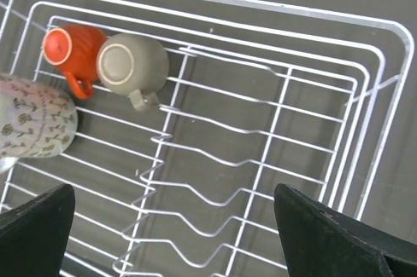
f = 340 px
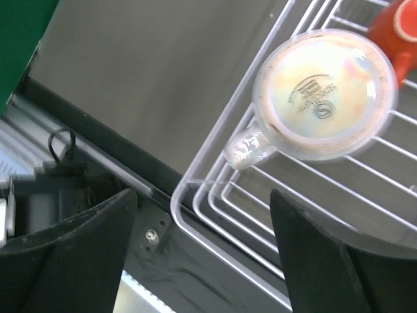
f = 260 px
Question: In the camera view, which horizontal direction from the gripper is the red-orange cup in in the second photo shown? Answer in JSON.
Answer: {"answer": "right"}

